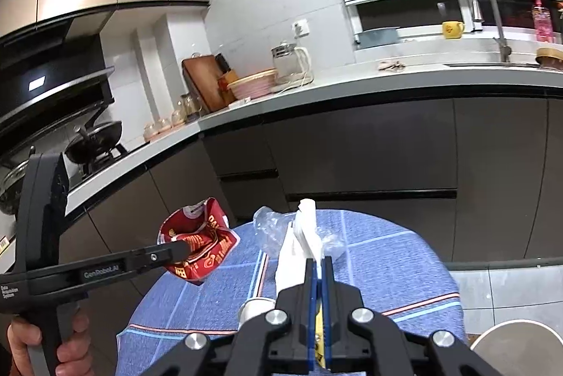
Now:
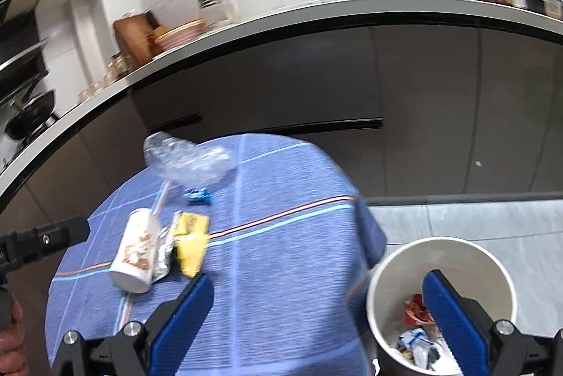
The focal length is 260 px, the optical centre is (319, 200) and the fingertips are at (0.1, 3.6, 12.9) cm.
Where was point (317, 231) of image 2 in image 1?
[436, 327]
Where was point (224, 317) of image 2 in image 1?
out of view
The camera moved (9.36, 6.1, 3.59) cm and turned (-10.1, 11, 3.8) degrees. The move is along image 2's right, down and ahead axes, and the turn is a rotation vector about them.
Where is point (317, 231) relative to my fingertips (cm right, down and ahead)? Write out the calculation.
Match in image 1: (436, 327)
Lens distortion: too large to triangulate
Estimated depth: about 26.5 cm
Right of the camera = (x - centre x) * depth / focal length = (317 - 319) * 26.5 / 260 = -0.2 cm
Down from the camera = (y - centre y) * depth / focal length = (231 - 200) * 26.5 / 260 = 3.2 cm
Offset = (right, down, depth) - fingertips = (-0.2, 3.2, 26.5) - (0.1, 3.6, 12.9) = (-0.3, -0.4, 13.6) cm
Would closing now pinch that exact spot? no
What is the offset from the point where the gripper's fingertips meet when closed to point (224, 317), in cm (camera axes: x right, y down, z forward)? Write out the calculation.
Match in image 1: out of view, so can't triangulate
Estimated depth: about 20.6 cm
Right of the camera: about -8.5 cm
Down from the camera: about 10.6 cm
Offset = (right, down, depth) - fingertips = (-8.5, 10.6, 20.6) - (0.1, 3.6, 12.9) = (-8.6, 7.0, 7.7) cm
Would closing now pinch that exact spot? no
